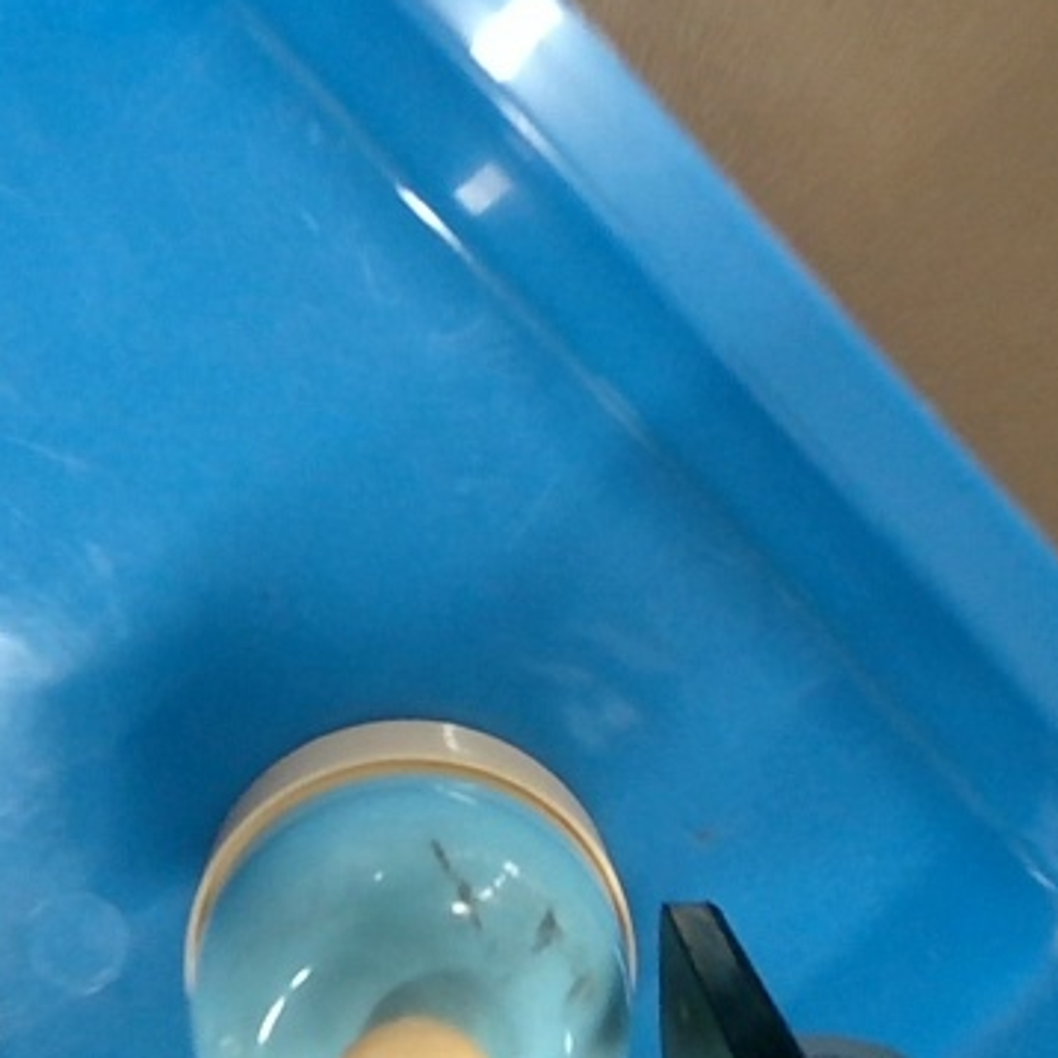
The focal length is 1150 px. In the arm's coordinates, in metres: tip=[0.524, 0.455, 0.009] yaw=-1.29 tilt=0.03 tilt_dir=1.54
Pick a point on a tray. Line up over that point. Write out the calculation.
Tray: pixel (42, 391)
Where the gripper would land: (323, 929)
Offset right in the image ≈ -0.040 m
Offset up in the image ≈ 0.078 m
Image right, in the arm's axes = (cos(yaw), sin(yaw)) = (cos(-1.29), sin(-1.29)) = (0.277, -0.961)
Image up, in the arm's axes = (-sin(yaw), cos(yaw)) = (0.961, 0.277)
Move = offset right × image right + offset up × image up = -0.040 × (0.277, -0.961) + 0.078 × (0.961, 0.277) = (0.064, 0.060) m
Target = tip + move = (0.524, 0.455) + (0.064, 0.060) = (0.588, 0.515) m
Length of the move = √(0.064² + 0.060²) = 0.088 m
Lined up before the move (within 0.02 m)? 0.088 ≥ 0.02, so no
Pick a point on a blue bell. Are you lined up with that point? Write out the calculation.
Blue bell: pixel (409, 967)
Where the gripper would land: (323, 929)
Offset right in the image ≈ 0.012 m
Offset up in the image ≈ 0.008 m (as if seen from straight overhead; perspective puts the point's pixel below the landing spot)
Image right, in the arm's axes = (cos(yaw), sin(yaw)) = (cos(-1.29), sin(-1.29)) = (0.277, -0.961)
Image up, in the arm's axes = (-sin(yaw), cos(yaw)) = (0.961, 0.277)
Move = offset right × image right + offset up × image up = 0.012 × (0.277, -0.961) + 0.008 × (0.961, 0.277) = (0.011, -0.009) m
Target = tip + move = (0.524, 0.455) + (0.011, -0.009) = (0.535, 0.446) m
Length of the move = √(0.011² + (-0.009)²) = 0.014 m
Lined up (within 0.02 m)? 0.014 < 0.02, so yes
